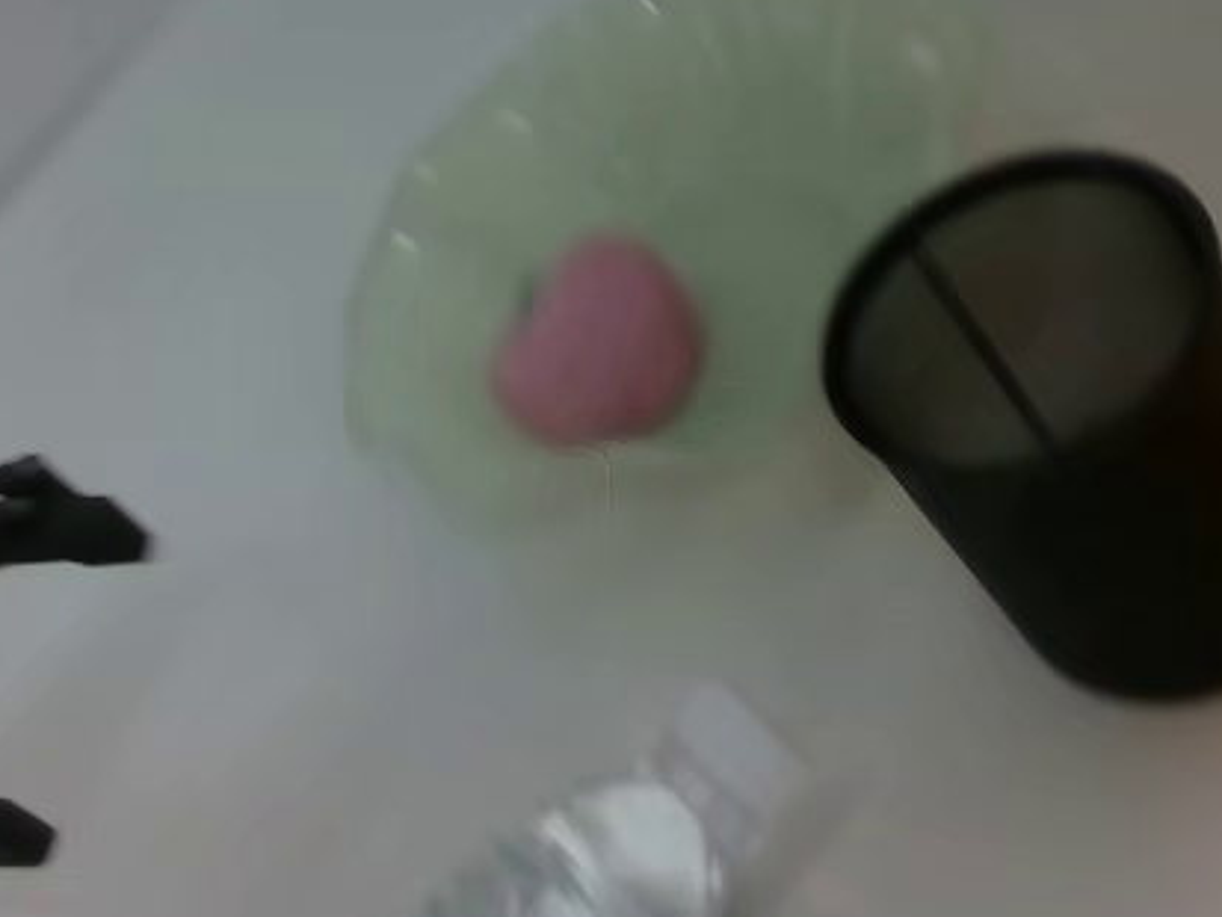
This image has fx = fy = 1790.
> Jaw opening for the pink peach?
about 56 mm
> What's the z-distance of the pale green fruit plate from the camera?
about 577 mm
